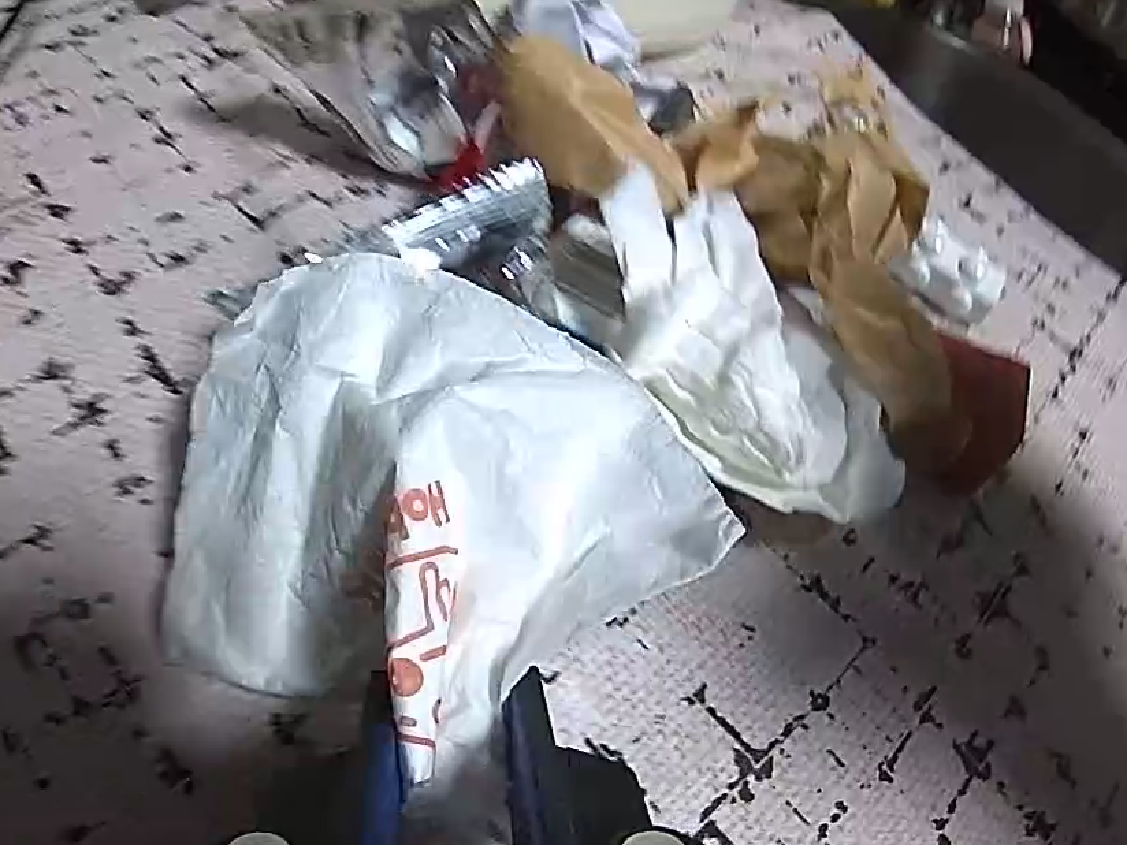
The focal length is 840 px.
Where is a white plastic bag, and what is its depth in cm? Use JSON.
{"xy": [428, 487], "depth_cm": 11.1}
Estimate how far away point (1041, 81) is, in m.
0.513
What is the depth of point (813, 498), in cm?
15.3
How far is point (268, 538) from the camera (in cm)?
13.2
